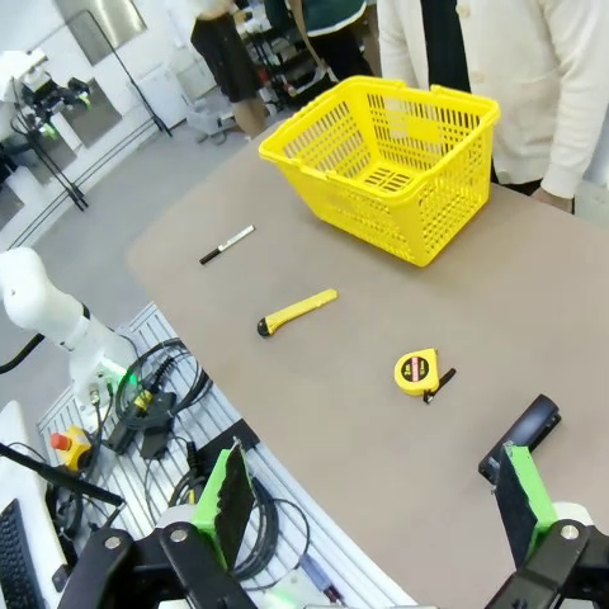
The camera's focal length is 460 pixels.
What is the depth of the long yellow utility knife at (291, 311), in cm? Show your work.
True size ≈ 14.0 cm
Endpoints: (258, 331), (332, 289)
Size in pixels = √((332 − 258)² + (331 − 289)²) = 85 px
Distance = focal length × true size ÷ size in pixels = 460 × 14.0 ÷ 85 = 75.8 cm
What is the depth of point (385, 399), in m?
0.62
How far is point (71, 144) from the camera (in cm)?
339.8
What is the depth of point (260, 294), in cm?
81.6
